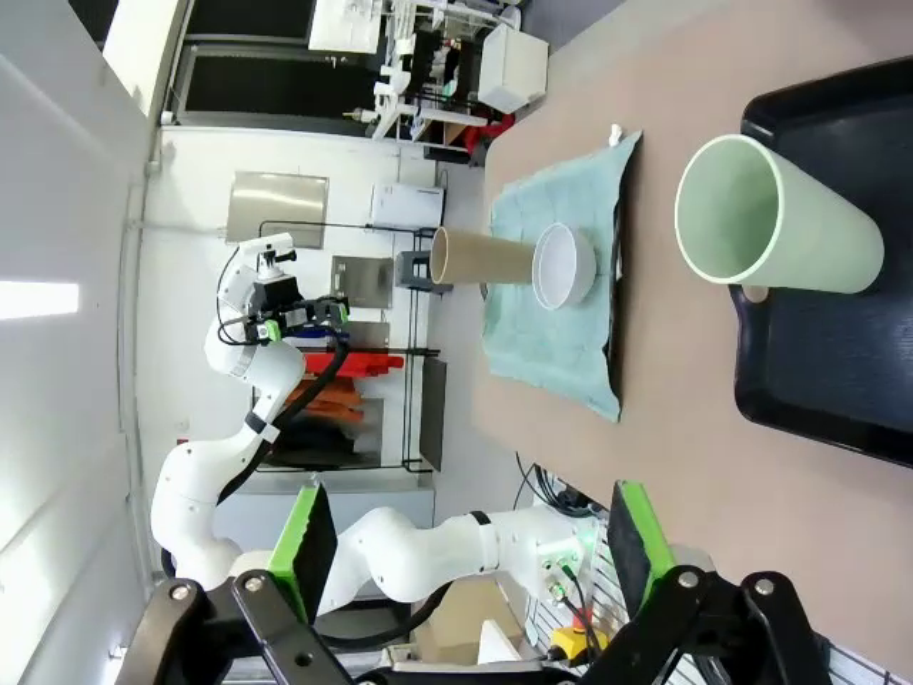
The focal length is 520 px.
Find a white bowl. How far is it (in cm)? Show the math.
Position in the image: (564, 263)
Opposite edges: (564, 224), (564, 304)
Apparent span = 304 - 224 = 80 px
Physical span ≈ 10.7 cm
Distance from the camera = focal length × physical span / apparent span = 520 × 10.7 / 80 = 69.5 cm
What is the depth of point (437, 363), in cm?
414.6
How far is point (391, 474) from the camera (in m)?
4.267
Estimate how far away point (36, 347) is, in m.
1.986
